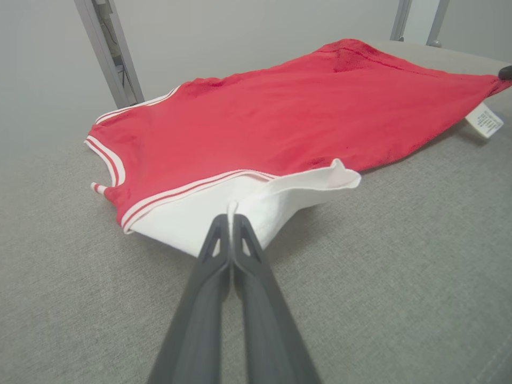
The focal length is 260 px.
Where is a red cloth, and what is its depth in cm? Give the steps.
Pixel: (348, 104)
Edge pixels: (122, 162), (471, 75)
Apparent span = sqrt((471 - 122)^2 + (162 - 75)^2) = 360 px
True span ≈ 40.9 cm
Distance = focal length * true span / apparent span = 260 * 40.9 / 360 = 29.5 cm
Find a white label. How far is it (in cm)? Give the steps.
Pixel: (485, 121)
Edge pixels: (473, 109), (495, 131)
Apparent span = sqrt((495 - 473)^2 + (131 - 109)^2) = 31 px
True span ≈ 2.9 cm
Distance = focal length * true span / apparent span = 260 * 2.9 / 31 = 24.3 cm
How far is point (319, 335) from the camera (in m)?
0.15
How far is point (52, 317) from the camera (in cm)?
16.3
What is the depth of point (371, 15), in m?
0.83
